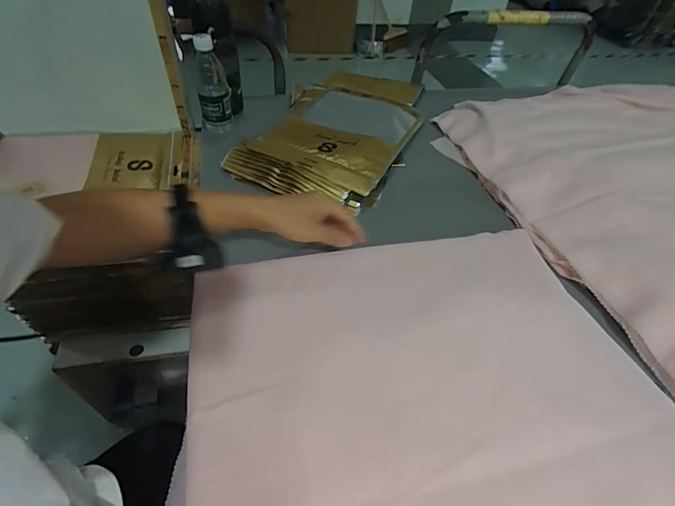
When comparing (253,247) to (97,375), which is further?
(97,375)

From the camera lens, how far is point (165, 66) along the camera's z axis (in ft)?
2.094

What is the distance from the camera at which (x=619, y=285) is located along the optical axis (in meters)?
0.488

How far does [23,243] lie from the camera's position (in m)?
0.310

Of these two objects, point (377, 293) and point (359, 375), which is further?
point (377, 293)

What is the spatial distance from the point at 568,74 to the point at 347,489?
1190 millimetres

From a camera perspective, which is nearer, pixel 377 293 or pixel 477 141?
pixel 377 293

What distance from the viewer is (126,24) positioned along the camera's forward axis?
1.919ft

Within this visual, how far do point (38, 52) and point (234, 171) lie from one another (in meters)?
0.384

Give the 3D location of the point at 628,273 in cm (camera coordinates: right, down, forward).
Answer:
(39.3, 2.8, 49.0)

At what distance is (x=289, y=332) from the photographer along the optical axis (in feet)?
1.499

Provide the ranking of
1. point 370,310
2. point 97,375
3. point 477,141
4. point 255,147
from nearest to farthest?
point 370,310
point 255,147
point 477,141
point 97,375

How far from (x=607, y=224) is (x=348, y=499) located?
0.519m

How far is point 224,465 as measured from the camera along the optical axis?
0.351 m

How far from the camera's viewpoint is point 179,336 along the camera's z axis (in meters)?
0.853

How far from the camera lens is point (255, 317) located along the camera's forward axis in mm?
464

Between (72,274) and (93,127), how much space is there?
0.290 m

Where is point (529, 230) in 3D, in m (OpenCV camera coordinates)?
(0.312, -0.036, 0.587)

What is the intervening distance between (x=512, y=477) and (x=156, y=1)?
78.7cm

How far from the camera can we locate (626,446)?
0.368 m

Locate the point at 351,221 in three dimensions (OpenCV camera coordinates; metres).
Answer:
(0.020, -0.044, 0.501)

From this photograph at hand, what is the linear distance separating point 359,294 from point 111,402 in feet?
2.952

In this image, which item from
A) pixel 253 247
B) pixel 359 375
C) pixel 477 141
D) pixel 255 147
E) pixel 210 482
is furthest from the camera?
pixel 477 141
